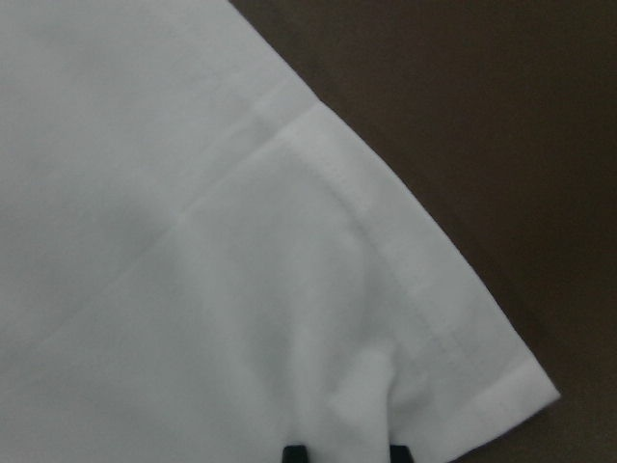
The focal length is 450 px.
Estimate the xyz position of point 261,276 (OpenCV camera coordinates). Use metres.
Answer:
(-0.017, 0.016, 0.154)

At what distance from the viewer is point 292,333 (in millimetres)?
149

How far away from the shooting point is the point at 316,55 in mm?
160

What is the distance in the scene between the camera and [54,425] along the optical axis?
0.485 ft

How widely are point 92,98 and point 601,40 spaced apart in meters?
0.186

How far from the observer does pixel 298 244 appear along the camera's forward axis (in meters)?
0.153

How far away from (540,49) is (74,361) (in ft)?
0.650

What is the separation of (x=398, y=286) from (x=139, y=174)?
9.7cm

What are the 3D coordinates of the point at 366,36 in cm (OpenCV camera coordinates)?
(2.1, -7.0, 16.1)

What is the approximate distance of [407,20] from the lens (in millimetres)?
162

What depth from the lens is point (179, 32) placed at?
0.524ft

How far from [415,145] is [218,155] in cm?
7.0

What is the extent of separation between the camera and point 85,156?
0.154 meters

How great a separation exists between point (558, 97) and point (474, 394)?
110 millimetres

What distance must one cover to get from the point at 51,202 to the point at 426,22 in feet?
0.483

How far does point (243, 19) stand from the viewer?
0.160 meters

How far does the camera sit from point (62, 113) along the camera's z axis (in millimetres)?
155

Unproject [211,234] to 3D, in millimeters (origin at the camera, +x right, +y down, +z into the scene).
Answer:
(-34, 2, 155)
